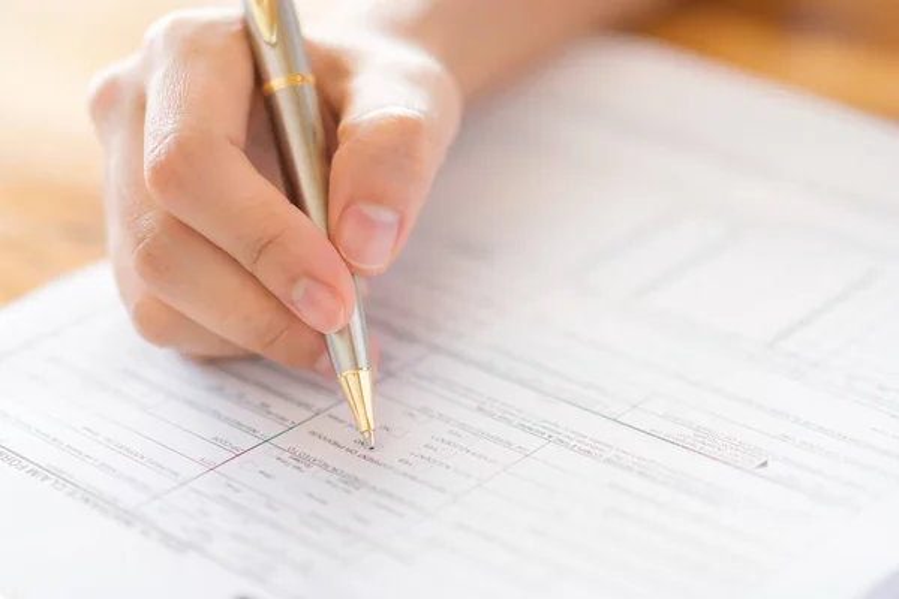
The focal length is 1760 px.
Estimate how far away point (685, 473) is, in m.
0.358
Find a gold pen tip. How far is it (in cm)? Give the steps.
Position in the image: (360, 402)
Edge pixels: (352, 370), (370, 448)
Size in pixels = sqrt((370 - 352)**2 + (448 - 370)**2) = 80 px
True size ~ 1.7 cm
Depth = focal length * true size / size in pixels = 1760 * 1.7 / 80 = 37.4 cm
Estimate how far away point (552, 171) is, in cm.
48.2
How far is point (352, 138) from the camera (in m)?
0.384
